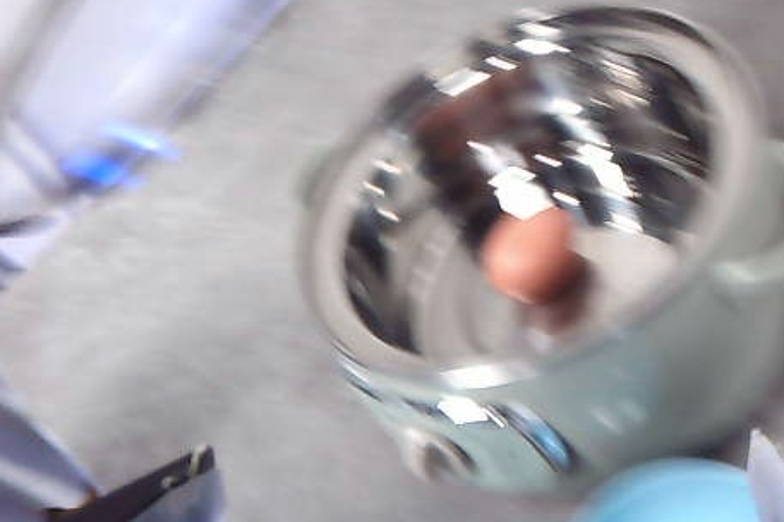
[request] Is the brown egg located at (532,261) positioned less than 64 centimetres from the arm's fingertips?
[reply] yes
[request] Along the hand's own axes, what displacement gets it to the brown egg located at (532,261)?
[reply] right by 2.1 centimetres / down by 4.8 centimetres / forward by 27.8 centimetres
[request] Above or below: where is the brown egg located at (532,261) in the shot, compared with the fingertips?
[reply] above
